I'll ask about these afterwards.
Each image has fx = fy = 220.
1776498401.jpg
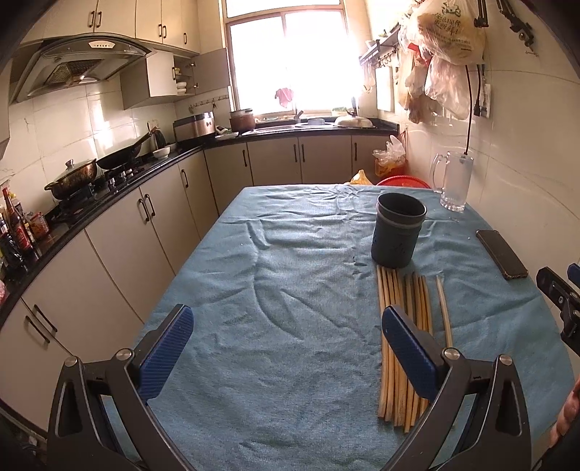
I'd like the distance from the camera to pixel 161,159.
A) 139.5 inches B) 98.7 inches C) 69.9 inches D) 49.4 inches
D
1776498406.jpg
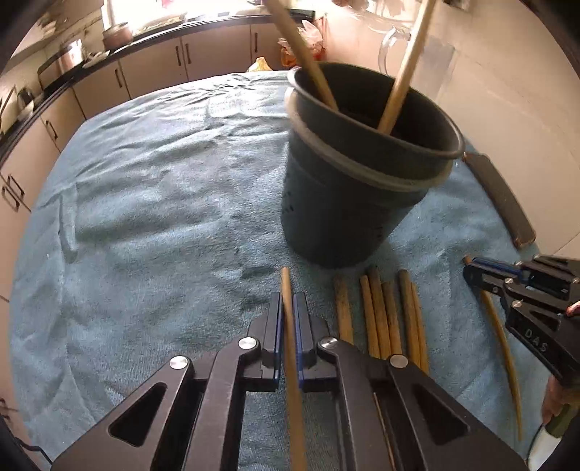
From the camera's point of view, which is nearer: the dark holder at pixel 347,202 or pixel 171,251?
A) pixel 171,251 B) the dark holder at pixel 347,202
B
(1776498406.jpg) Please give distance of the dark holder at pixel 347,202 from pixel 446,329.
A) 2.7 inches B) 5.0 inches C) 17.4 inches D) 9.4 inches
B
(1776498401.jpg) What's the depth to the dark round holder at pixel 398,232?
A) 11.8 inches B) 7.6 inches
A
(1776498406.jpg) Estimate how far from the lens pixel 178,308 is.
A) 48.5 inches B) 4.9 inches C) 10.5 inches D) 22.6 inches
B
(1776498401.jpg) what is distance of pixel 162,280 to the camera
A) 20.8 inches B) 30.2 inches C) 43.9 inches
C
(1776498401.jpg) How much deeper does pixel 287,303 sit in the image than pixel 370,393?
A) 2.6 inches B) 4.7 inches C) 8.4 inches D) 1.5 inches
B
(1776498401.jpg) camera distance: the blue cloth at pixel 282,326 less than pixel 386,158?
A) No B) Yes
B
